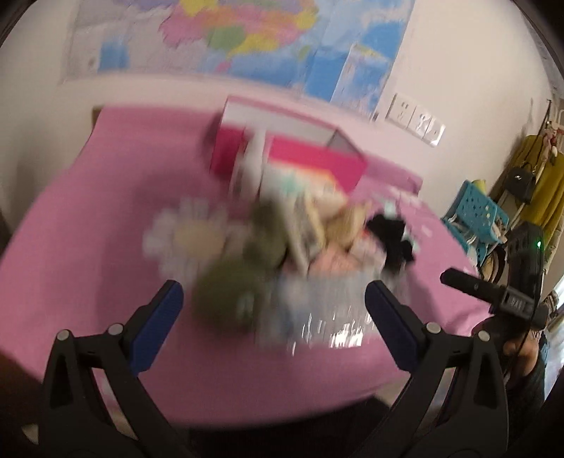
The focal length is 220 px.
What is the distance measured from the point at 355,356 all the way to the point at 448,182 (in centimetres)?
86.4

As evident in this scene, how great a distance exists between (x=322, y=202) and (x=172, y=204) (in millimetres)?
211

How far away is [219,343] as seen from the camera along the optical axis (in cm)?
16.6

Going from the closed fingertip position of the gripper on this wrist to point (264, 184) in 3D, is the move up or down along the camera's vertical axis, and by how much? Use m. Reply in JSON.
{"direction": "up", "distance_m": 0.087}

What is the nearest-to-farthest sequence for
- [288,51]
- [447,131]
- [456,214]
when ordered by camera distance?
1. [288,51]
2. [447,131]
3. [456,214]

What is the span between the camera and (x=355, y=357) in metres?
0.18

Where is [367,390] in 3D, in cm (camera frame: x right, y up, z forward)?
(9.5, -17.1, 15.3)

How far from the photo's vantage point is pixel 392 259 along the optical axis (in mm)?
269

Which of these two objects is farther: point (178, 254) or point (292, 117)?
point (292, 117)

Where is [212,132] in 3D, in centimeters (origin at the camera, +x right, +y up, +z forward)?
(-14.3, 20.6, 46.1)

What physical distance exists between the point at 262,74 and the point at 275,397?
561 mm

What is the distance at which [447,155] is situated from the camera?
0.59 meters

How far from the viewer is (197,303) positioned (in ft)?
0.50

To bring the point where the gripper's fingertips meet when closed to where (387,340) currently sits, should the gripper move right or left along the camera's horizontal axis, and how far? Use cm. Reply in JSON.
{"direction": "right", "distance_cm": 5.0}

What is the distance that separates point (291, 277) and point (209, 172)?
24.0 centimetres

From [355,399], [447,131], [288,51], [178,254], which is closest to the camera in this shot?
[355,399]

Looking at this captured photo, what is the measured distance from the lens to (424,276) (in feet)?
1.03

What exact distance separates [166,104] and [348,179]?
0.46m

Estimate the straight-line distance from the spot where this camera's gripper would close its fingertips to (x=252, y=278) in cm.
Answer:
4.4

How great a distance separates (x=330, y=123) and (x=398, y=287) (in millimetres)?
430

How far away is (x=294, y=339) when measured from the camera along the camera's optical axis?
0.18 meters

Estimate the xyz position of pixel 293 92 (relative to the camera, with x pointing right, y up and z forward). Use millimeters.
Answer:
(49, 308, 453)

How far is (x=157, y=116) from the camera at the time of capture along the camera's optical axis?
1.366 ft

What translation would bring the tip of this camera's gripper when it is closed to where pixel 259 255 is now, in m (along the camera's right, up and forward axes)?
(-0.012, 0.006, 0.048)

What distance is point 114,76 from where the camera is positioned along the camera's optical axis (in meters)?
0.34

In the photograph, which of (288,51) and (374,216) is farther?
(288,51)

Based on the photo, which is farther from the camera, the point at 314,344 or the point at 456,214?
the point at 456,214
